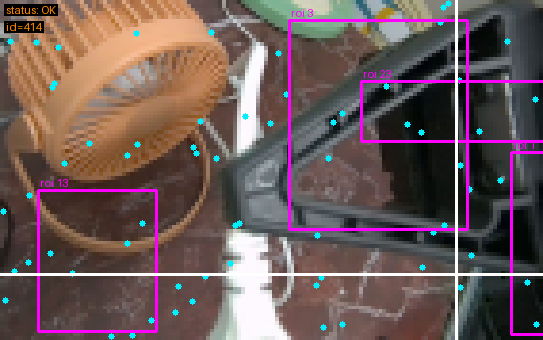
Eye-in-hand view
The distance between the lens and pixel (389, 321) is 350 mm.
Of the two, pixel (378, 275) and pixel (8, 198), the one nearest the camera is pixel (8, 198).
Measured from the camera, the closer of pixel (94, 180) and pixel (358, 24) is pixel (94, 180).
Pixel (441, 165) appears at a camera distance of 110 mm.
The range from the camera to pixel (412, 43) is 102 mm.
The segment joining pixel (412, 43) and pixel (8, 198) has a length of 283 mm.
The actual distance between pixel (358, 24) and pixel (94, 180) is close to 532 mm.
